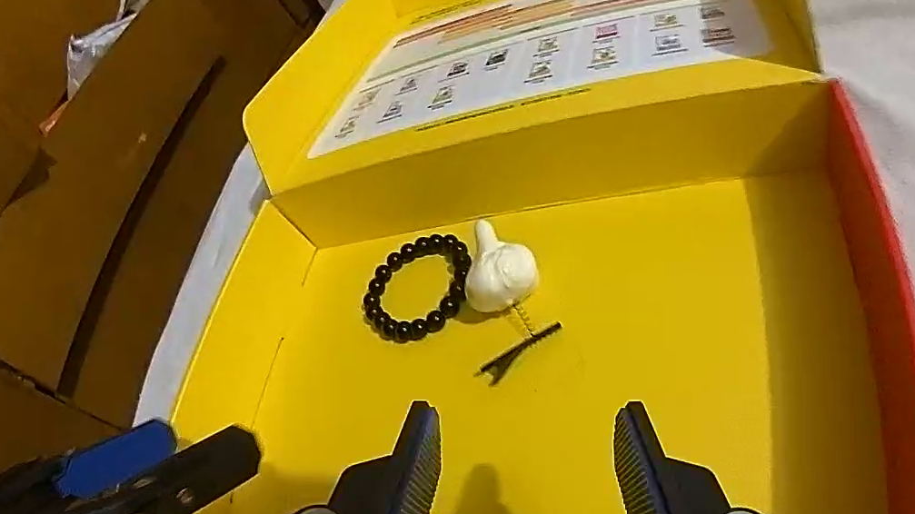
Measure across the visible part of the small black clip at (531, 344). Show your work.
True size ≈ 4.0 cm
Edge pixels: (487, 375), (561, 325)
Size in pixels = √((561 − 487)² + (375 − 325)²) = 89 px
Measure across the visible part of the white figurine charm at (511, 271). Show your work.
True size ≈ 3.0 cm
Edge pixels: (471, 264), (539, 276)
Size in pixels = √((539 − 471)² + (276 − 264)²) = 69 px
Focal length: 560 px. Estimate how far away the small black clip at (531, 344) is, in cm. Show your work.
Distance = focal length × true size ÷ size in pixels = 560 × 4.0 ÷ 89 = 25.2 cm
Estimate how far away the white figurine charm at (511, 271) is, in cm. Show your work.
Distance = focal length × true size ÷ size in pixels = 560 × 3.0 ÷ 69 = 24.3 cm
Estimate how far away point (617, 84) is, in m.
0.260
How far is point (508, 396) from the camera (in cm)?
24.2
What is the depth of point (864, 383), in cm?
18.2
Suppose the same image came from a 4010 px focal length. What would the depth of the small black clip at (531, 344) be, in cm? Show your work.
Distance = focal length × true size ÷ size in pixels = 4010 × 4.0 ÷ 89 = 180.2 cm
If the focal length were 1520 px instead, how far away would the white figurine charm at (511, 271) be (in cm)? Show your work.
Distance = focal length × true size ÷ size in pixels = 1520 × 3.0 ÷ 69 = 66.1 cm
